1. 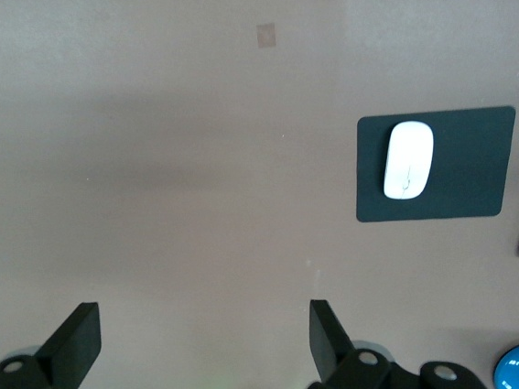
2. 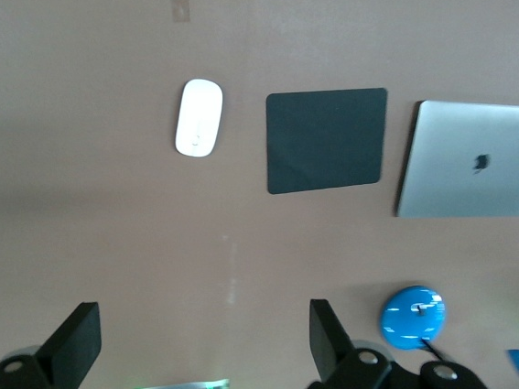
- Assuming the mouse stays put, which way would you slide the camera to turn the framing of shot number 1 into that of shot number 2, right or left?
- right
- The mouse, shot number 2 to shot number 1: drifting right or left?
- right
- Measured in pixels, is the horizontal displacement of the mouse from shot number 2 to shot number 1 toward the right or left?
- right
